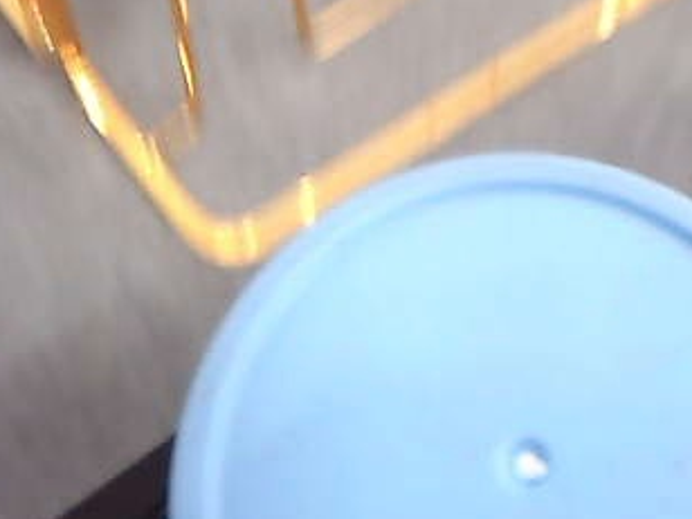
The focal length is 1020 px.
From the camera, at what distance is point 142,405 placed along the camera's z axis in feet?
0.77

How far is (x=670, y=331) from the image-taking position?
0.281 feet

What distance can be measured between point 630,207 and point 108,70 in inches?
7.93

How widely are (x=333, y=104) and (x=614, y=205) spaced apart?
180 mm

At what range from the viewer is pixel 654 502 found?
80mm

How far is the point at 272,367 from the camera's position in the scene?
0.282 feet

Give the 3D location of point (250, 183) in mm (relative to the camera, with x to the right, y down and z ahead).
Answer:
(-23, -19, 255)

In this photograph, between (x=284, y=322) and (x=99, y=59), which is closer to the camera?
(x=284, y=322)

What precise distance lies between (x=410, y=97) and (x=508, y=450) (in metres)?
0.19

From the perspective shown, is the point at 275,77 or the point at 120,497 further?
the point at 275,77

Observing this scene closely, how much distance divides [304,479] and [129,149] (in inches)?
7.38

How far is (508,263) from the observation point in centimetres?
8.8

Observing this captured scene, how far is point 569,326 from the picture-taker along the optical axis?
0.09 m

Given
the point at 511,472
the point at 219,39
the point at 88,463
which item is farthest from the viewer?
the point at 219,39

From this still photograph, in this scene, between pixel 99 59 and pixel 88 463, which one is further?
pixel 99 59

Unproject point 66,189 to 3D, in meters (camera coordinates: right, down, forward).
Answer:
(-0.065, -0.017, 0.255)

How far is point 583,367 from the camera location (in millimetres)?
85

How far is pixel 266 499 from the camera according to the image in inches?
3.22

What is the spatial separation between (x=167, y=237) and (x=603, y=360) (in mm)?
177

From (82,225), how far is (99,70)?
43 mm

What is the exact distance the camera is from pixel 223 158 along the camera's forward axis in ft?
0.85

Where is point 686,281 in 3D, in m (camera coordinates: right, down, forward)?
(0.030, 0.002, 0.087)

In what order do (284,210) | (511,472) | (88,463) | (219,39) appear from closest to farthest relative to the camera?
(511,472)
(88,463)
(284,210)
(219,39)
